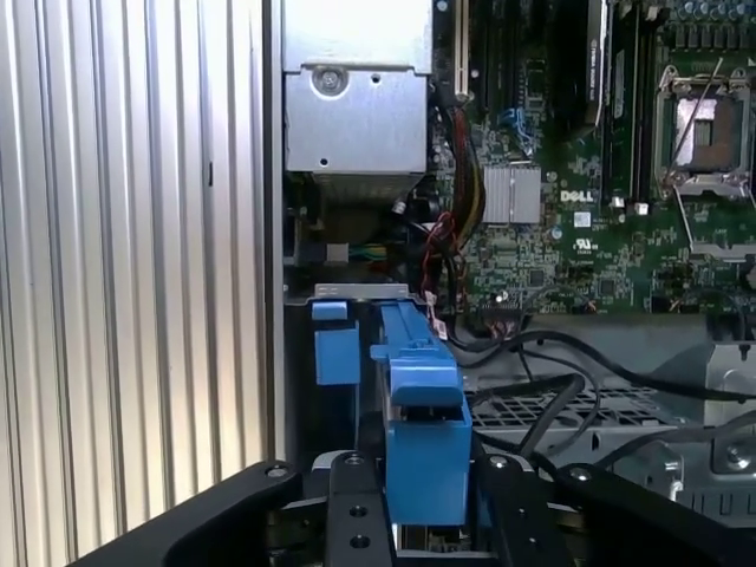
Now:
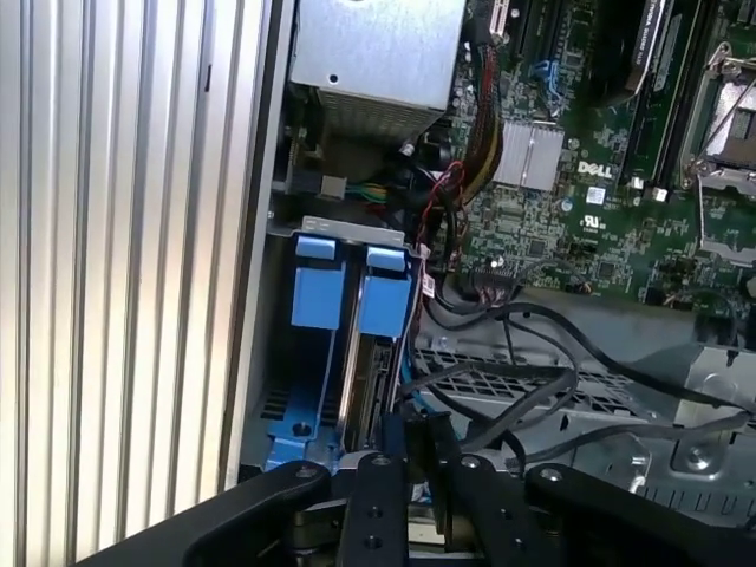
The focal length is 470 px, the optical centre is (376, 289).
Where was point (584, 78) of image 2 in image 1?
[548, 117]
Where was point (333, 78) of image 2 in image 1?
[324, 162]
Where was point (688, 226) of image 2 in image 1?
[676, 233]
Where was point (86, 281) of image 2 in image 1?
[120, 375]
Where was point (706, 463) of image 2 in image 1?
[747, 462]
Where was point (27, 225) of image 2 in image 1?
[62, 331]
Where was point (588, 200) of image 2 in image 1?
[576, 224]
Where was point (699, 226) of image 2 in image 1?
[686, 232]
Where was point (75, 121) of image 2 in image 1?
[96, 230]
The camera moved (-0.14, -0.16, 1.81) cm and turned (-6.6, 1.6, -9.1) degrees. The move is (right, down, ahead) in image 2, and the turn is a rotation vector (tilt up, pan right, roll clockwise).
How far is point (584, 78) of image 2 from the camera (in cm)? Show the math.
Match in image 1: (548, 117)
Lens distortion: small
Corrected for the turn = (548, 117) rotated by (6.6, -1.6, 9.1) degrees = (571, 85)
Shift in x = 571 - 584 = -13 px
Pixels from centre = 571 - 376 = 195 px
Depth = (focal length * move right - pixels from centre * move ahead) / shift = (470 * (-0.14) - 195 * 1.81) / (-13) = (-65.8 - 352.95) / (-13) = -418.75 / (-13) = 32.2 cm
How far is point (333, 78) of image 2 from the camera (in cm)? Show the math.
Match in image 1: (324, 162)
Lens distortion: small
Corrected for the turn = (324, 162) rotated by (6.6, -1.6, 9.1) degrees = (334, 93)
Shift in y = 93 - 78 = 15 px
Pixels from centre = 93 - 289 = -196 px
Depth = (focal length * move down - pixels from centre * move ahead) / shift = (470 * (-0.16) - (-196) * 1.81) / 15 = (-75.2 - (-354.76)) / 15 = 279.56 / 15 = 18.6 cm
